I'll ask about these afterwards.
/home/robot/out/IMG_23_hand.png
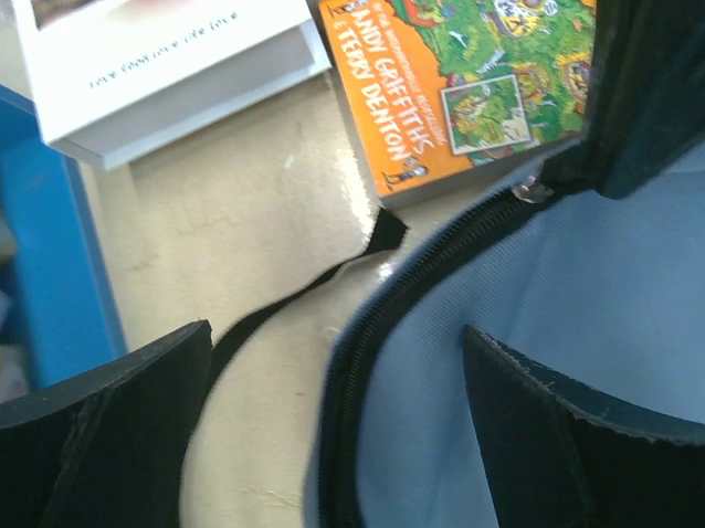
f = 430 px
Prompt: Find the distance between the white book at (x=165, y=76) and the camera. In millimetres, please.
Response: 214

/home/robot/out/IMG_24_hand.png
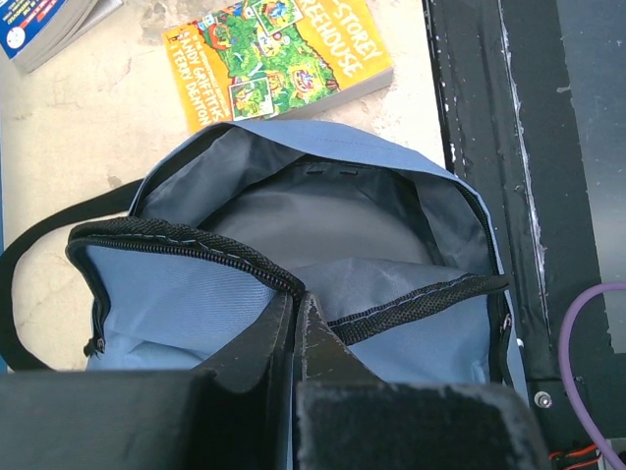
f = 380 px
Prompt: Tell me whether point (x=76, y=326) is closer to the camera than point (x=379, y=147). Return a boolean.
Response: false

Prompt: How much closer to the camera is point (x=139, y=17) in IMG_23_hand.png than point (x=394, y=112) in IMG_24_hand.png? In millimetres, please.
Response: 142

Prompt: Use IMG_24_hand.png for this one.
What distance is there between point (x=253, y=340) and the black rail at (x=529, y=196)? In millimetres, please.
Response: 323

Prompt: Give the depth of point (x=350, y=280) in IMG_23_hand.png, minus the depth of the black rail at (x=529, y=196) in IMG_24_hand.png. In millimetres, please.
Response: -85

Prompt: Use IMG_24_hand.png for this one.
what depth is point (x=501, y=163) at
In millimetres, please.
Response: 343

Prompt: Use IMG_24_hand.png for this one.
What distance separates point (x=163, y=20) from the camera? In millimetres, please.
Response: 411

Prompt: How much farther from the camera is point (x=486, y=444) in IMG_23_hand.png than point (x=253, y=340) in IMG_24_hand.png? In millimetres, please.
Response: 25

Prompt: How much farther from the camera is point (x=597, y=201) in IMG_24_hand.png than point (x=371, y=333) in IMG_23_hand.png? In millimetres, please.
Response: 176

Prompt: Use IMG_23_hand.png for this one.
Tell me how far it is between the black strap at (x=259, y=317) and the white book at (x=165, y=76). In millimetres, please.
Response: 138

